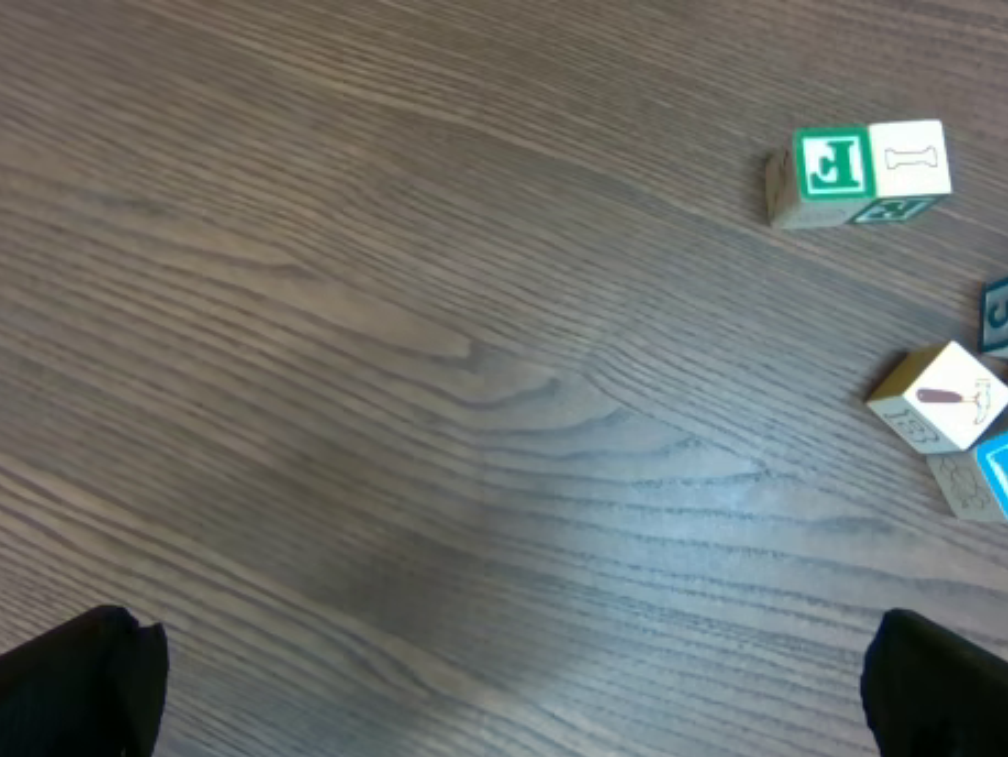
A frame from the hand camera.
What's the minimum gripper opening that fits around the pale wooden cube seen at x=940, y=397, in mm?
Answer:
About 38 millimetres.
